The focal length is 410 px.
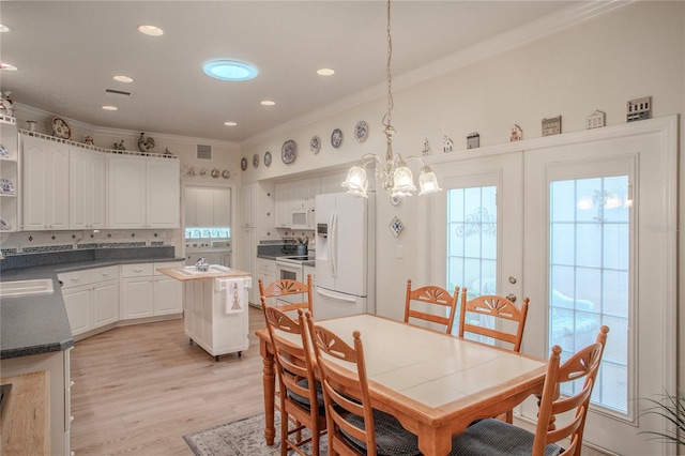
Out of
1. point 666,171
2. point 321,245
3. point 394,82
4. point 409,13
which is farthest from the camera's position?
point 321,245

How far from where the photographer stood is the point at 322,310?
493cm

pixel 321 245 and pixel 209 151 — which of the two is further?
pixel 209 151

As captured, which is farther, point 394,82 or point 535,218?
point 394,82

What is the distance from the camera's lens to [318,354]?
72.0 inches

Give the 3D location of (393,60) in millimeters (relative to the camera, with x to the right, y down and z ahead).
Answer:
(434, -1429, 3537)

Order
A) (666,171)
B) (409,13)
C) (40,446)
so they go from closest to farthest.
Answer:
1. (40,446)
2. (666,171)
3. (409,13)

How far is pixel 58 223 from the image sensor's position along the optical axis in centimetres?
505

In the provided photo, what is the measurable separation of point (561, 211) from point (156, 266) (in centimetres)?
524

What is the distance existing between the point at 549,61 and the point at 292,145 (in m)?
3.58

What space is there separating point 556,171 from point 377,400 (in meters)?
2.06

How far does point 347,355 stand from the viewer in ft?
5.53

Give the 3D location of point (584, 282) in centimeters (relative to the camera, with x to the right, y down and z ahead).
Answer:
(158, 35, 271)

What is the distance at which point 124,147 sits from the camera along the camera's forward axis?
6.26 m

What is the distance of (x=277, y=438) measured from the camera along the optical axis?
2818 mm

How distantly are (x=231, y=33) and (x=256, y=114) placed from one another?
89.9 inches

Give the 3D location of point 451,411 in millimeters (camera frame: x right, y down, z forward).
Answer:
(388, 655, 1480)

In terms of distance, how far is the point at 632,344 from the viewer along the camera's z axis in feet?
8.10

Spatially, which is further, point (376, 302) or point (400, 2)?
point (376, 302)

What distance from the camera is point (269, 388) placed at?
2.67 m

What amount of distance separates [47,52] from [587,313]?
4498 millimetres

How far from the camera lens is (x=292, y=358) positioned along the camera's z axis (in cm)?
231

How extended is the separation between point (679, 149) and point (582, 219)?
64 cm
